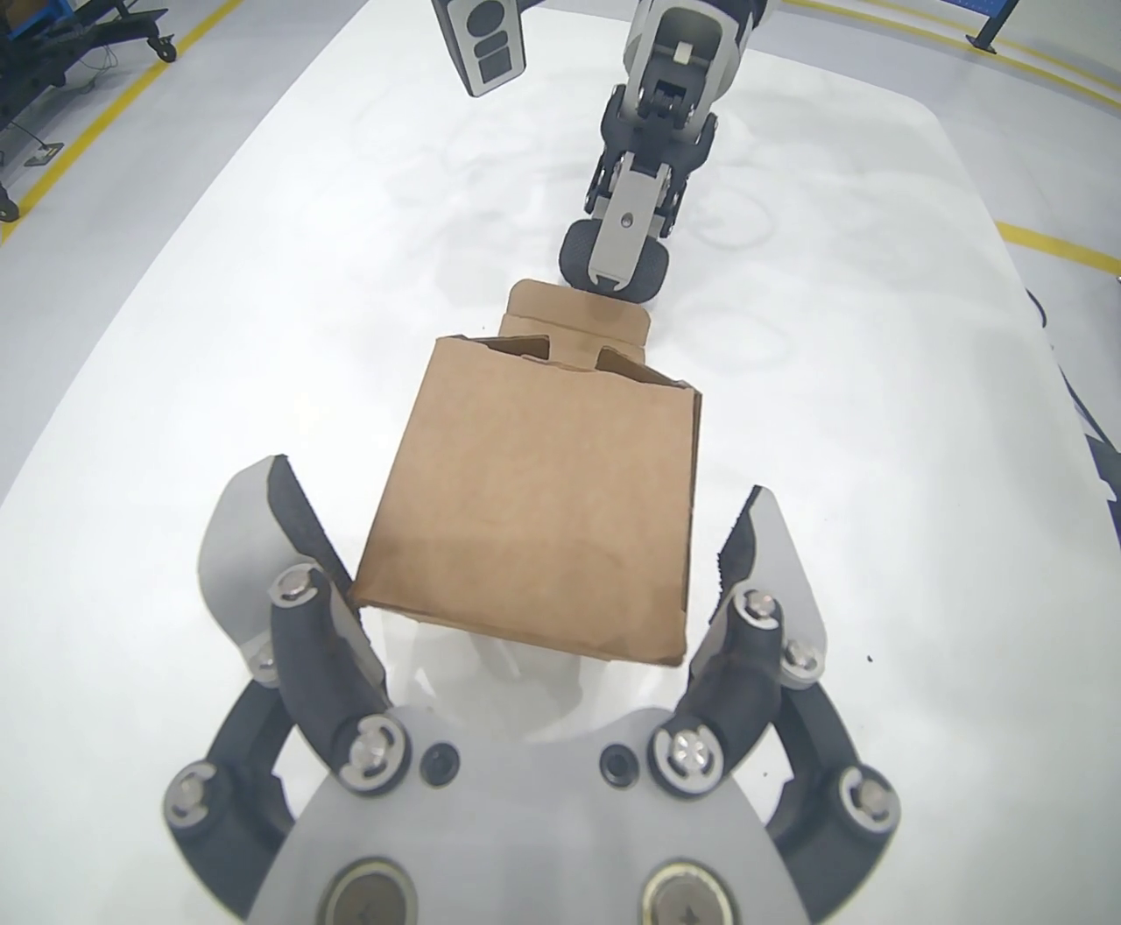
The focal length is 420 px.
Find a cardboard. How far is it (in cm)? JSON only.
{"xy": [535, 511], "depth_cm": 10.1}
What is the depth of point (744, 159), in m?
0.314
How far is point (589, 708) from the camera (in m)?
0.161
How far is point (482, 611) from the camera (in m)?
0.092
